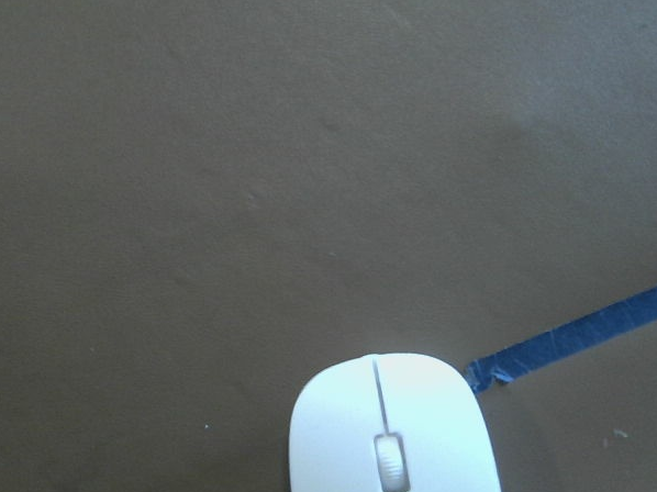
In this picture, how far from the camera is the spot at pixel 619,439? No need to be exact. Answer: 6in.
Find the distance between the spot at pixel 535,246 and the spot at pixel 112,237. No need to be exact. Answer: 5in.
In the actual world, the spot at pixel 619,439 is how far from the spot at pixel 538,180? No need to be exact. Answer: 3in.
Distance of the spot at pixel 538,180 from the lens? No need to be exact. Answer: 6in.
Is it more than 3.9in from the camera to the spot at pixel 253,23? Reply YES or NO. Answer: YES.
Is it more than 10in from the camera to the spot at pixel 535,246? Reply YES or NO. Answer: NO.
Distance, the spot at pixel 47,471 to the spot at pixel 253,23? No need to be exact. Answer: 6in.
